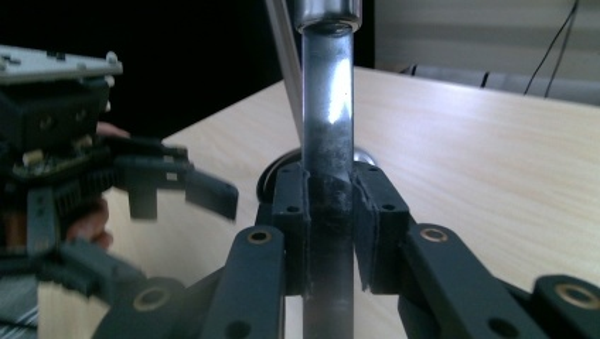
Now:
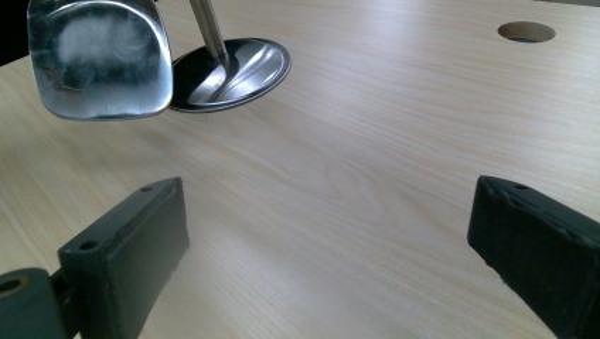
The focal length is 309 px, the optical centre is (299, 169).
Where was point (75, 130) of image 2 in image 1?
[191, 227]
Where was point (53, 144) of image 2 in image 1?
[173, 240]
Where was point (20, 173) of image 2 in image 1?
[149, 266]
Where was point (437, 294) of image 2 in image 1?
out of view
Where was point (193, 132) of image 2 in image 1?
hidden
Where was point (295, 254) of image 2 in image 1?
out of view
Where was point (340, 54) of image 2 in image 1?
[427, 168]
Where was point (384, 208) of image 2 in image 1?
out of view
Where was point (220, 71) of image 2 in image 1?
hidden
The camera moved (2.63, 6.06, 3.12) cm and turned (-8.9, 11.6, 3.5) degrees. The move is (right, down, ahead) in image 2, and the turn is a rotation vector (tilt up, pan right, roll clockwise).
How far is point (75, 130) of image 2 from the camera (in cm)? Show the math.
Match in image 1: (191, 227)
Lens distortion: small
Corrected for the turn = (191, 227) rotated by (8.9, -11.6, -3.5) degrees = (120, 190)
Disparity in y = 190 - 130 = 60 px
Pixels from centre = 190 - 169 = 21 px
Depth = (focal length * move down - pixels from centre * move ahead) / disparity = (309 * 6.06 - 21 * 3.12) / 60 = (1872.54 - 65.52) / 60 = 1807.02 / 60 = 30.1 cm
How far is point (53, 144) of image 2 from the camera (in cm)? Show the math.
Match in image 1: (173, 240)
Lens distortion: small
Corrected for the turn = (173, 240) rotated by (8.9, -11.6, -3.5) degrees = (101, 206)
Disparity in y = 206 - 144 = 62 px
Pixels from centre = 206 - 169 = 37 px
Depth = (focal length * move down - pixels from centre * move ahead) / disparity = (309 * 6.06 - 37 * 3.12) / 62 = (1872.54 - 115.44) / 62 = 1757.1 / 62 = 28.3 cm
